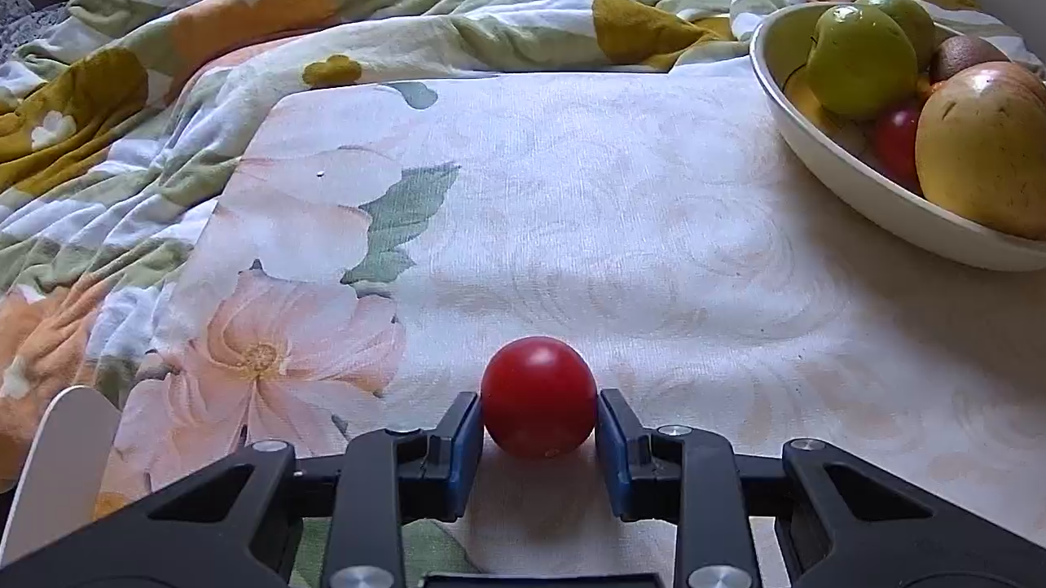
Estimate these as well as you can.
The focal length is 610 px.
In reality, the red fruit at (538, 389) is 27 millimetres wide.
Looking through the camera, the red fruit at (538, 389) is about 135 millimetres away.
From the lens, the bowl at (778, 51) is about 259 millimetres away.
